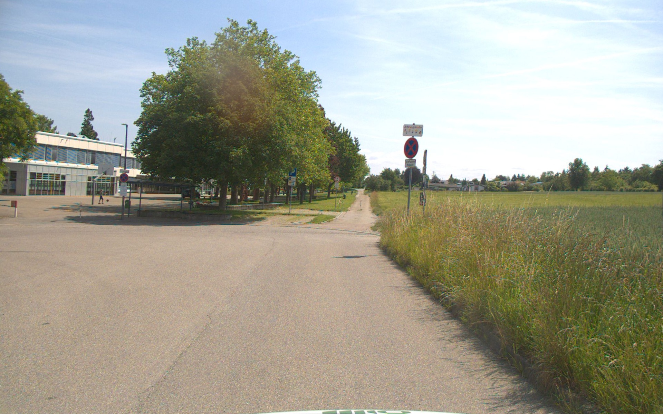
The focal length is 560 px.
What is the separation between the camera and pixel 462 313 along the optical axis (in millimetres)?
7303

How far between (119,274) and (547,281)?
8665mm

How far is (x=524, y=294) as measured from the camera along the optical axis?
577 cm

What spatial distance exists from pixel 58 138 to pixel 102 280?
7677cm

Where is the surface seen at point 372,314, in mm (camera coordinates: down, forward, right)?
(1432, 7531, 475)

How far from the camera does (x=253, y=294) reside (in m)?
9.00

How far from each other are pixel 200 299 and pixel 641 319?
20.6 feet

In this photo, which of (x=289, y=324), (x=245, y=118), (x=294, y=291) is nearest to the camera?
(x=289, y=324)

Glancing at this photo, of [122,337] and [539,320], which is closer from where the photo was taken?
[539,320]

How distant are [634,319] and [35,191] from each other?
248 ft

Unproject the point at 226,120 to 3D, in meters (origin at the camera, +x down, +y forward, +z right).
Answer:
(-5.02, 35.38, -7.00)

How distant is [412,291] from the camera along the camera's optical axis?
9.49 meters

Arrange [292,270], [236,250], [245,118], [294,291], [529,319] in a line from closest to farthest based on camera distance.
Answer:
[529,319], [294,291], [292,270], [236,250], [245,118]

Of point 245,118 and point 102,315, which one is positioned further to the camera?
point 245,118

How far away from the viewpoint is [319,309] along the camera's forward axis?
7.93m

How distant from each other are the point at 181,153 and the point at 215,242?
16479 millimetres

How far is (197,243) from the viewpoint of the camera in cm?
2006

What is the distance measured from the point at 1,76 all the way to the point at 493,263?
36263 mm

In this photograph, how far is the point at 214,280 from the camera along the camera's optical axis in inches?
420

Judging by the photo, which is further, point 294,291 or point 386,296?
point 294,291

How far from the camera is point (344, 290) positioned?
31.6ft

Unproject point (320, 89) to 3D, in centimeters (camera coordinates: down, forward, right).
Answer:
(-1229, 6276, -184)

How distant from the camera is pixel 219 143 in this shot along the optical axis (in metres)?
34.8
